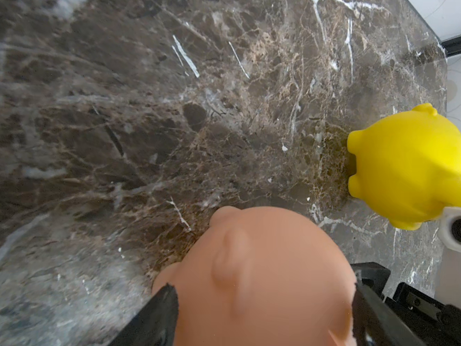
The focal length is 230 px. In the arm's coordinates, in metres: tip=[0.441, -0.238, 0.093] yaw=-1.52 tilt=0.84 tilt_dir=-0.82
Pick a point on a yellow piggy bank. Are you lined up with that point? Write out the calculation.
Yellow piggy bank: pixel (409, 180)
Where the gripper would land if it went straight down: (263, 298)
Error right in the image ≈ 0.186 m
Error up in the image ≈ 0.043 m
Image right, in the arm's axes = (cos(yaw), sin(yaw)) = (cos(-1.52), sin(-1.52)) = (0.051, -0.999)
Image up, in the arm's axes = (-sin(yaw), cos(yaw)) = (0.999, 0.051)
Move = error right × image right + error up × image up = 0.186 × (0.051, -0.999) + 0.043 × (0.999, 0.051) = (0.052, -0.184) m
Goal = tip + move = (0.441, -0.238) + (0.052, -0.184) = (0.493, -0.422) m
Length of the move = √(0.052² + (-0.184)²) = 0.191 m
Lined up (within 0.02 m)? 0.191 ≥ 0.02, so no
